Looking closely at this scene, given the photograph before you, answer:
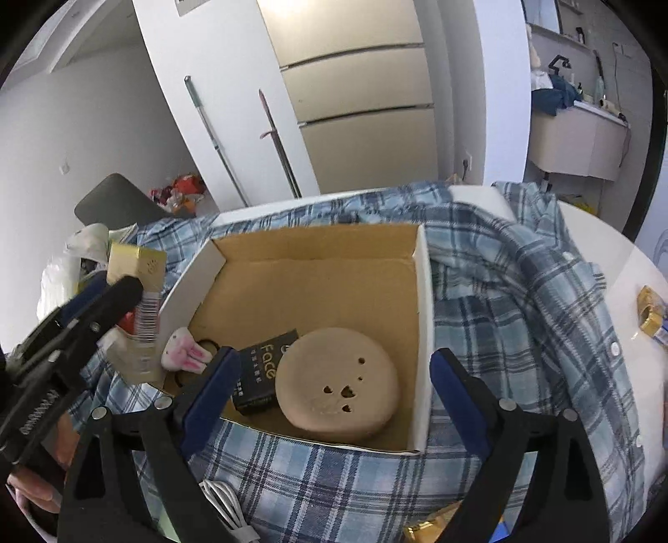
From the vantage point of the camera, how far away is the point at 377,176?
3.216 feet

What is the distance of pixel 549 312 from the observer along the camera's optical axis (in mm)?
130

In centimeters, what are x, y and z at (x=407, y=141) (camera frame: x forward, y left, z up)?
(84.3, -28.1, 52.0)

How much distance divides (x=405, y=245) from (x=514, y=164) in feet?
3.72

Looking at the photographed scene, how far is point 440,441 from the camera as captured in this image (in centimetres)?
13.2

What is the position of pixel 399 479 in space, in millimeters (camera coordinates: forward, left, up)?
(121, -42, -126)

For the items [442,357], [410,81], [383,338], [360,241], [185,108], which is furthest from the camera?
[185,108]

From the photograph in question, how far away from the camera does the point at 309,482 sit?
5.16 inches

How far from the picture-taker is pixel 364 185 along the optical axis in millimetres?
1016

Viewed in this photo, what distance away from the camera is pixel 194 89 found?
41.95 inches

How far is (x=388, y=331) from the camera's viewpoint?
0.646 ft

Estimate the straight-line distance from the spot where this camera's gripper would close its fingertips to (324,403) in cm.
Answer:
4.2

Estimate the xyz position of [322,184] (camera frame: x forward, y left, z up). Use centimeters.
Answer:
(103.8, 4.5, 39.8)

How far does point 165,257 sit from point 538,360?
0.26 m

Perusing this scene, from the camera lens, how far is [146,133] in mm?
1966

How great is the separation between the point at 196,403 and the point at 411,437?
12.4 centimetres

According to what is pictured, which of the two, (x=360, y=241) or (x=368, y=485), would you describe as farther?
(x=360, y=241)

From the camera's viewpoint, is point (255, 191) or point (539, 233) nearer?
point (539, 233)

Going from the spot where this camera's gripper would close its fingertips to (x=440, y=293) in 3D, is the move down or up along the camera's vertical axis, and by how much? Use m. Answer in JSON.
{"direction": "up", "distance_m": 0.024}

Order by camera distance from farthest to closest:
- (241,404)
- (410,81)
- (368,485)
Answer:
(410,81)
(241,404)
(368,485)

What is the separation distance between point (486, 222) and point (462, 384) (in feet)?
0.61

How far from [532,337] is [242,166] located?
1.72 meters

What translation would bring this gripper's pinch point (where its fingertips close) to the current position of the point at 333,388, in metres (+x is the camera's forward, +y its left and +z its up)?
(0.021, 0.001, -0.032)

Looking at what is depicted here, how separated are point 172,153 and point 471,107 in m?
3.09

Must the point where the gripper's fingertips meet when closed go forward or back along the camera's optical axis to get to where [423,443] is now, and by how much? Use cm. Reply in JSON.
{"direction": "back", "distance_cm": 2.4}

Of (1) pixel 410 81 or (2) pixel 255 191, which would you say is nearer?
(1) pixel 410 81

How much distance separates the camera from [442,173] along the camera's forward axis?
1.42 meters
